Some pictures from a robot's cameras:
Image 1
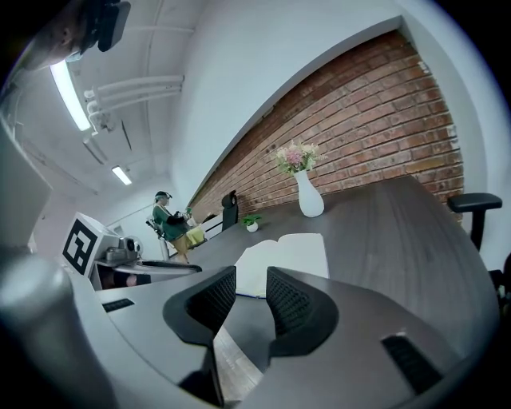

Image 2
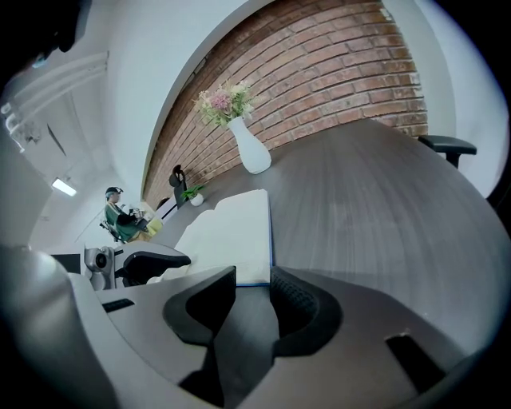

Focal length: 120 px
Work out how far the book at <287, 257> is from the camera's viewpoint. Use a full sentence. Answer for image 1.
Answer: Along the camera's viewing axis, the book at <287, 257> is 12.1 inches out.
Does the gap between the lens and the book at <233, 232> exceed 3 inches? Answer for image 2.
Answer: Yes.
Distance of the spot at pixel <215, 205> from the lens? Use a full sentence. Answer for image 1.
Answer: The depth of the spot at pixel <215, 205> is 81.9 inches.
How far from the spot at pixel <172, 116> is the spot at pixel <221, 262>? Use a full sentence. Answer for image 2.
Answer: From the spot at pixel <221, 262> to the spot at pixel <172, 116> it is 46.6 inches.
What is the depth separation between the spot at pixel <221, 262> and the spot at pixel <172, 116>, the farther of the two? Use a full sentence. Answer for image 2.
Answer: The distance from the camera to the spot at pixel <172, 116> exceeds that to the spot at pixel <221, 262> by 22.9 inches.
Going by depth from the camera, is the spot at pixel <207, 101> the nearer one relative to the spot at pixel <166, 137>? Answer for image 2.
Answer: Yes.
